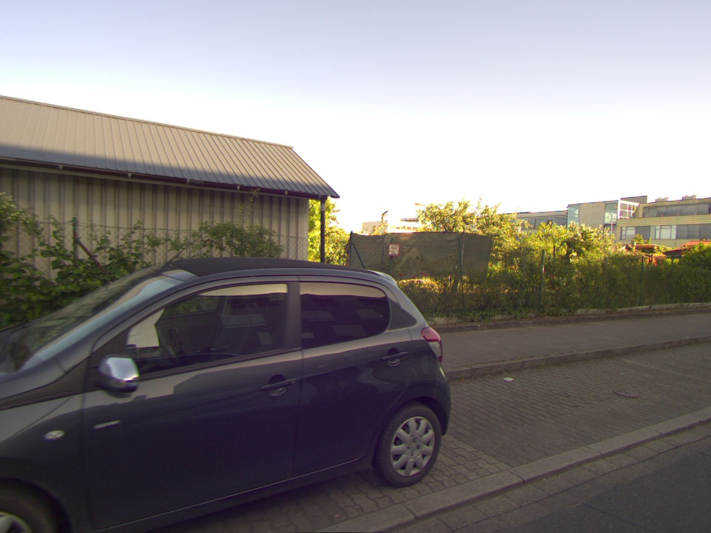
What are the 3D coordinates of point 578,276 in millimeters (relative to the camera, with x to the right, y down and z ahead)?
(5333, 228, 10696)

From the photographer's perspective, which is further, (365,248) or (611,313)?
(611,313)

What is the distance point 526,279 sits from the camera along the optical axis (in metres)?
9.73

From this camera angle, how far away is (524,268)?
9999mm

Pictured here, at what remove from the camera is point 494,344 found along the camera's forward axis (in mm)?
6892

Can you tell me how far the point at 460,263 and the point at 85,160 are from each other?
7838mm

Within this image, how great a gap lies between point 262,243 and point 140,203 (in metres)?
1.83

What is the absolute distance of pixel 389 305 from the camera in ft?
9.74

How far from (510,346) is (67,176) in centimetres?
680

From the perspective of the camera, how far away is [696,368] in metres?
6.72

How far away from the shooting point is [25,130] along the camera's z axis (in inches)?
223

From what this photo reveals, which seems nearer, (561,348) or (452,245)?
(561,348)

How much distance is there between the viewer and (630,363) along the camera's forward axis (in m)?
6.83

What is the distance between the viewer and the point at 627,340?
797cm

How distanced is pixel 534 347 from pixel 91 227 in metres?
6.55

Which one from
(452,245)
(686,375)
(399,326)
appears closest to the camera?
(399,326)

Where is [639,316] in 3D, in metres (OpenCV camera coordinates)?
(7.17, 1.21, 11.38)

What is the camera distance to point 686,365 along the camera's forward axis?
272 inches

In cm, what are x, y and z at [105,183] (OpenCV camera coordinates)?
(-347, -111, 594)

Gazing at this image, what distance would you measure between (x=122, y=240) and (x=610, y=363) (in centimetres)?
718

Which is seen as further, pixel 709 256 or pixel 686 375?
pixel 709 256

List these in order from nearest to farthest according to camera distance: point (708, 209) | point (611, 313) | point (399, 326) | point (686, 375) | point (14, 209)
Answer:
point (399, 326)
point (14, 209)
point (686, 375)
point (611, 313)
point (708, 209)

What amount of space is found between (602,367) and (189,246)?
20.8 ft
